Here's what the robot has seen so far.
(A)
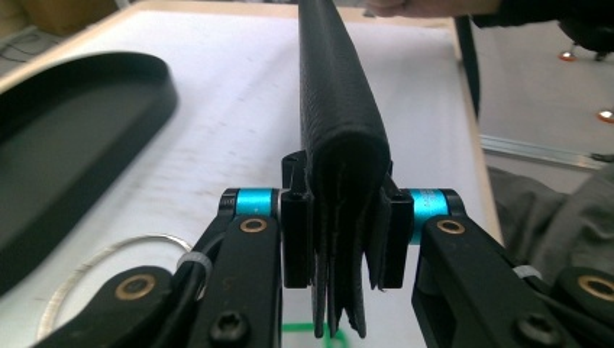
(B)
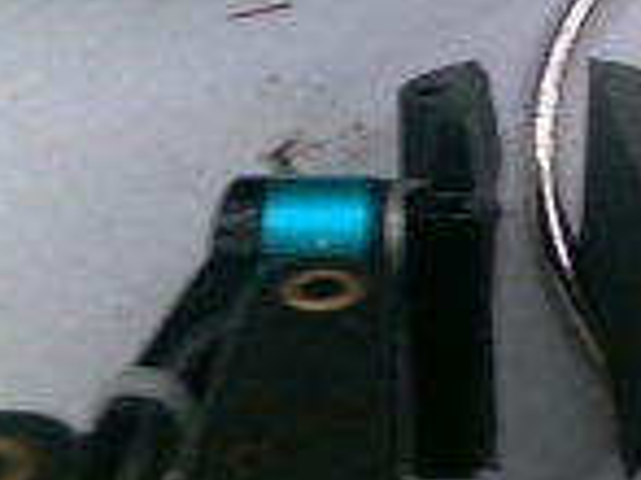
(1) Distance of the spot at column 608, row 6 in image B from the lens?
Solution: 11.9cm
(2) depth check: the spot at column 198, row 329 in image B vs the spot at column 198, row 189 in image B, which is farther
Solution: The spot at column 198, row 189 in image B
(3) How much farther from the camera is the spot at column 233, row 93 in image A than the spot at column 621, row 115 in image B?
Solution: 25.4cm
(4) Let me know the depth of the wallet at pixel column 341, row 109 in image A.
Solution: 8.8cm
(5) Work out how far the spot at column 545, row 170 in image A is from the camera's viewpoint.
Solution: 117.5cm
